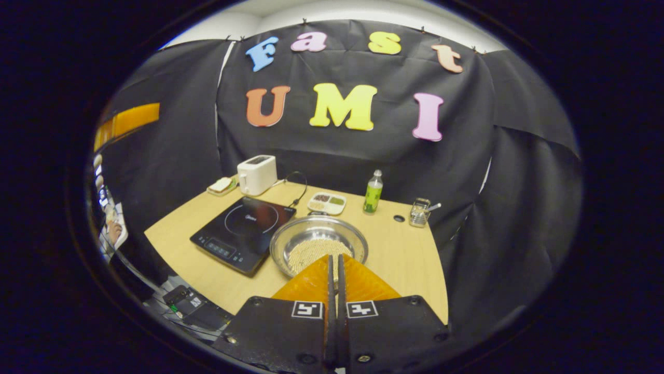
distance camera to the spot at pixel 358,291 = 8.6 cm.
camera distance difference the utensil holder seen at 419,212 vs the table seen at 410,254 = 14.7 cm.
sensor-to-small seasoning tray seen at 327,203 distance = 74.9 cm.
the spot at pixel 246,191 distance from viewpoint = 73.2 cm.
depth of the green bottle seen at 372,192 = 66.5 cm.
